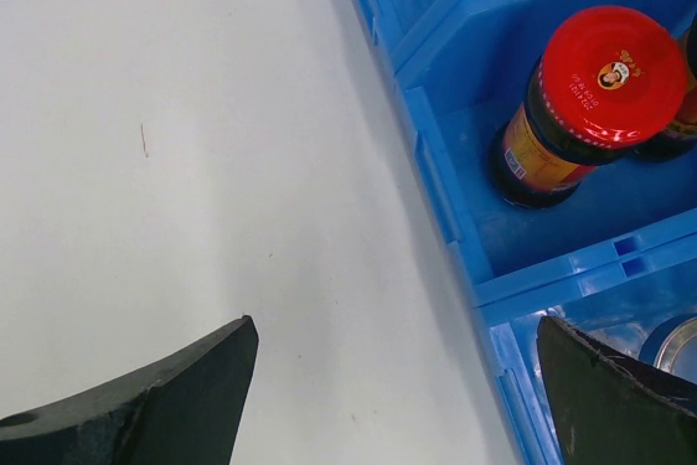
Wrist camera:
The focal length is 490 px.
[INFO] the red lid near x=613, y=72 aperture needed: 7 centimetres
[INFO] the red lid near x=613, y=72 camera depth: 22 centimetres
